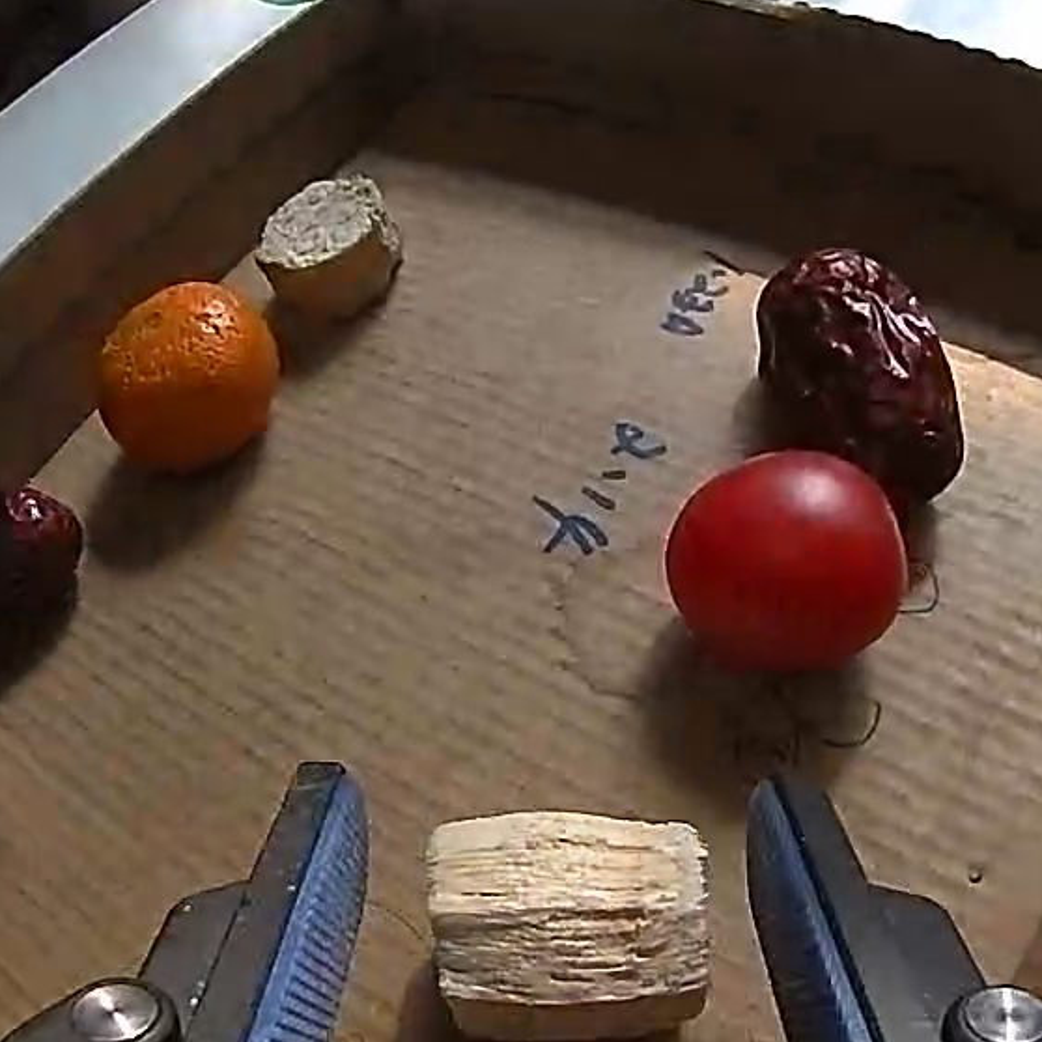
In this image, is the red tomato near x=788, y=559 narrower than 8 centimetres? True or false?

true

the depth at the orange near x=187, y=365? No need to be exact. Don't use digits.

nineteen centimetres

The red tomato near x=788, y=559 and the orange near x=187, y=365: distance? No need to be exact. Don't use digits.

ten centimetres

